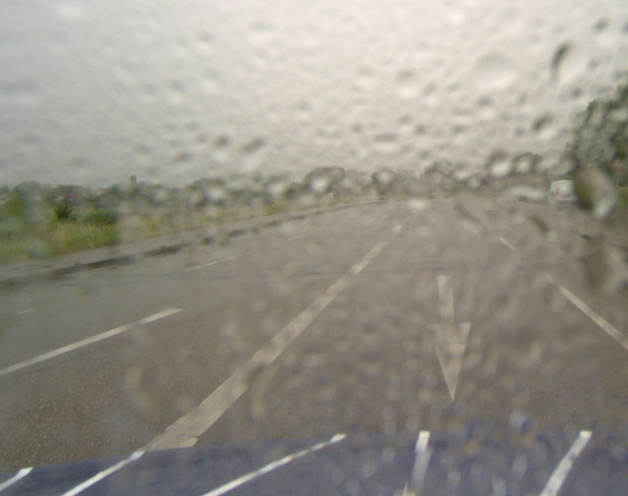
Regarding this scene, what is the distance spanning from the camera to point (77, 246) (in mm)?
16432

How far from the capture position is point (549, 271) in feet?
26.7

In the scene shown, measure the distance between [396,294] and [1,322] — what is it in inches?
232

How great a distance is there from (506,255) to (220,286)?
20.3ft

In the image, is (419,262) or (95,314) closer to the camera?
(95,314)

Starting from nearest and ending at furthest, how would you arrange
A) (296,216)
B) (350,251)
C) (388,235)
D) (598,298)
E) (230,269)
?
(598,298) < (230,269) < (350,251) < (388,235) < (296,216)

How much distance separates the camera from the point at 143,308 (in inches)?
334

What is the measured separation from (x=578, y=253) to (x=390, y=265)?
4.40 metres

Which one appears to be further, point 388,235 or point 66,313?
point 388,235

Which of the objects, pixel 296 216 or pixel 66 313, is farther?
pixel 296 216

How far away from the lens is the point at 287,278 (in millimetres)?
9854

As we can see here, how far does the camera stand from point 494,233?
49.8ft

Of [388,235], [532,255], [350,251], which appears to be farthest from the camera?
[388,235]

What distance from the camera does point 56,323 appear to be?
26.3 ft

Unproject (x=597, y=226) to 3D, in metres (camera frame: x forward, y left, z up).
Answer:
(15.66, -10.37, 0.69)

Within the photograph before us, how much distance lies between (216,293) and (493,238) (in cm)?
880

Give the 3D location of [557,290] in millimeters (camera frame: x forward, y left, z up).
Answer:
(6830, -3773, -688)

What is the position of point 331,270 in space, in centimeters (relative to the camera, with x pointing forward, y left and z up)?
(1024, -49, -45)

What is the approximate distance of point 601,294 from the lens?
6283mm

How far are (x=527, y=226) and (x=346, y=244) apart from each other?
7.17 m

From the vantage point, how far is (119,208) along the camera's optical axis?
224ft

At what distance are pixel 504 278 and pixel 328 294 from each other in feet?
10.1

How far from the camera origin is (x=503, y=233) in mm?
14994
